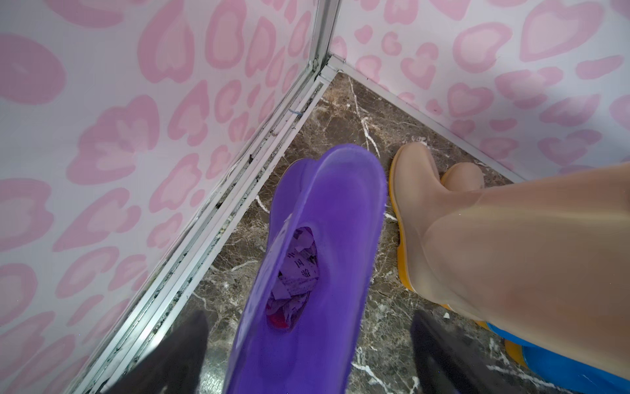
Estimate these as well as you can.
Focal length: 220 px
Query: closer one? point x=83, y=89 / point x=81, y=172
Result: Point x=83, y=89.
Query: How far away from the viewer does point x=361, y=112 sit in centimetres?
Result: 43.6 cm.
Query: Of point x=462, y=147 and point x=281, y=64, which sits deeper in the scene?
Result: Point x=462, y=147.
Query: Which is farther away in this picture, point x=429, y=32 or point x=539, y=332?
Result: Point x=429, y=32.
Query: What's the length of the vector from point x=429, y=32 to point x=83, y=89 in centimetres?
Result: 44.3 cm.
